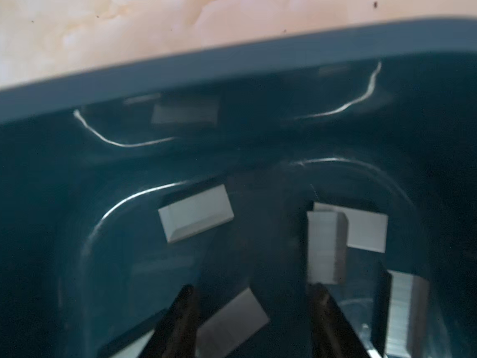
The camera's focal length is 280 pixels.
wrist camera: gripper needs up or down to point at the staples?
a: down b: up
b

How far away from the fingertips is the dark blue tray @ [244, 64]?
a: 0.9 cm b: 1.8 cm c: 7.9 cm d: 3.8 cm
c

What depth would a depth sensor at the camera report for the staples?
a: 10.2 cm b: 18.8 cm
a

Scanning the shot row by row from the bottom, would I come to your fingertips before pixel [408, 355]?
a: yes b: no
b

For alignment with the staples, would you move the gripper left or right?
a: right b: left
b

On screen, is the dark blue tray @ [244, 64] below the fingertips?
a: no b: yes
a

